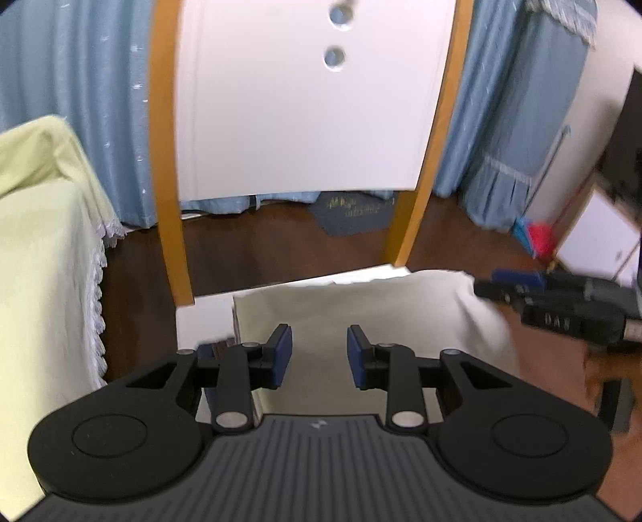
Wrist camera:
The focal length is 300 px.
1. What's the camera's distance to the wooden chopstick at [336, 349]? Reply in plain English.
I don't see the wooden chopstick anywhere in the frame.
2. Where in the image can you see a white chair seat?
[202, 321]
3. What's the camera depth reading for the surface at [283, 14]? Reply in plain English.
Estimated at 20.9 cm.
4. Give a pixel on the folded cream cloth, and its distance along the optical axis in cm.
[361, 305], 20.9 cm
5. Need depth of the surface at [293, 160] from the camera. Reply in plain English.
Estimated at 32.2 cm.
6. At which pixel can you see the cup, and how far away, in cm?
This photo doesn't show any cup.
